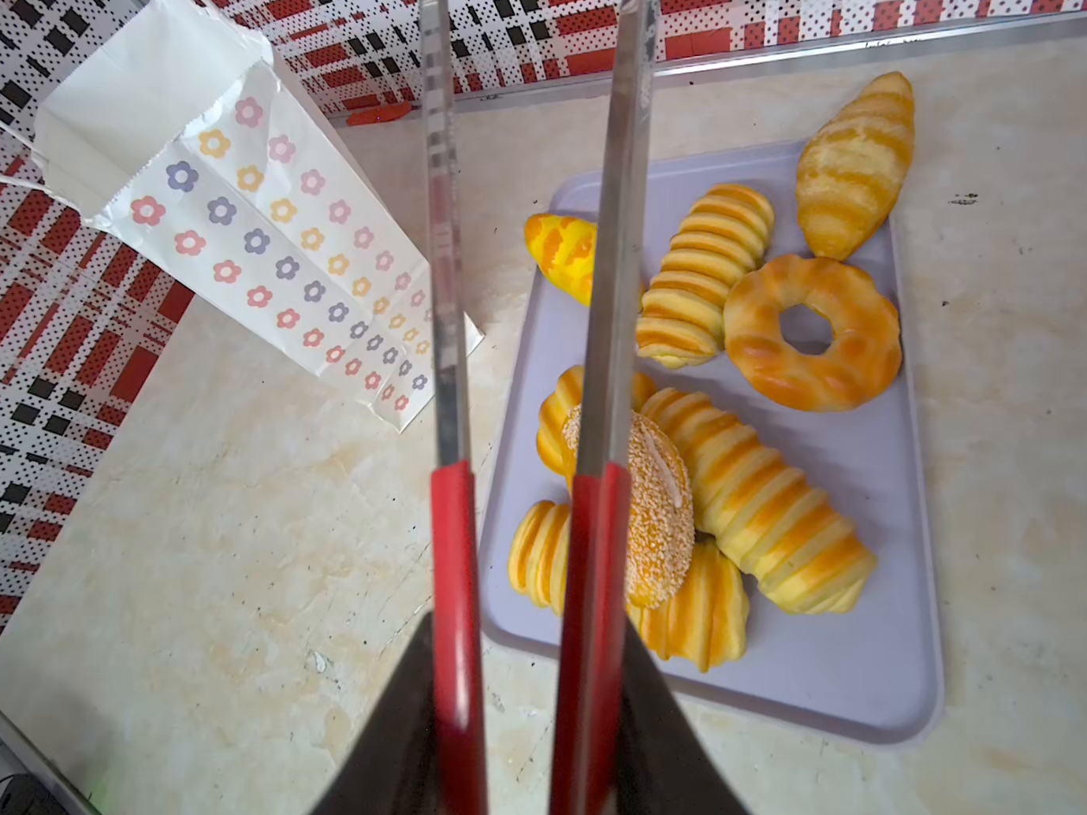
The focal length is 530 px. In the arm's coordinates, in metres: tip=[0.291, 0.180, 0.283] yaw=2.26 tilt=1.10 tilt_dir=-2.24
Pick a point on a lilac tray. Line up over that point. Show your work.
Lilac tray: pixel (846, 675)
Going straight down, the gripper lands at: (516, 649)
Error right in the image ≈ 0.077 m
Error up in the image ≈ 0.008 m, after correcting for the viewing angle (in raw pixels, the point is below the landing spot)
Image right, in the arm's axes = (cos(yaw), sin(yaw)) = (cos(2.26), sin(2.26)) = (-0.636, 0.772)
Image up, in the arm's axes = (-sin(yaw), cos(yaw)) = (-0.772, -0.636)
Move = error right × image right + error up × image up = 0.077 × (-0.636, 0.772) + 0.008 × (-0.772, -0.636) = (-0.055, 0.054) m
Target = tip + move = (0.291, 0.180) + (-0.055, 0.054) = (0.236, 0.234) m
Distance to move = √((-0.055)² + 0.054²) = 0.077 m
Lined up before the move (within 0.02 m)? 0.077 ≥ 0.02, so no
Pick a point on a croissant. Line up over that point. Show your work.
Croissant: pixel (772, 520)
Going straight down, the gripper lands at: (516, 649)
Error right in the image ≈ 0.058 m
Error up in the image ≈ 0.072 m
Image right, in the arm's axes = (cos(yaw), sin(yaw)) = (cos(2.26), sin(2.26)) = (-0.636, 0.772)
Image up, in the arm's axes = (-sin(yaw), cos(yaw)) = (-0.772, -0.636)
Move = error right × image right + error up × image up = 0.058 × (-0.636, 0.772) + 0.072 × (-0.772, -0.636) = (-0.092, -0.001) m
Target = tip + move = (0.291, 0.180) + (-0.092, -0.001) = (0.199, 0.179) m
Distance to move = √((-0.092)² + (-0.001)²) = 0.092 m
Lined up before the move (within 0.02 m)? 0.092 ≥ 0.02, so no
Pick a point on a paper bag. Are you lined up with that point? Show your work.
Paper bag: pixel (194, 155)
Going straight down, the gripper lands at: (516, 649)
Error right in the image ≈ -0.176 m
Error up in the image ≈ 0.217 m
Image right, in the arm's axes = (cos(yaw), sin(yaw)) = (cos(2.26), sin(2.26)) = (-0.636, 0.772)
Image up, in the arm's axes = (-sin(yaw), cos(yaw)) = (-0.772, -0.636)
Move = error right × image right + error up × image up = -0.176 × (-0.636, 0.772) + 0.217 × (-0.772, -0.636) = (-0.056, -0.274) m
Target = tip + move = (0.291, 0.180) + (-0.056, -0.274) = (0.235, -0.094) m
Distance to move = √((-0.056)² + (-0.274)²) = 0.280 m
Lined up (within 0.02 m)? 0.280 ≥ 0.02, so no
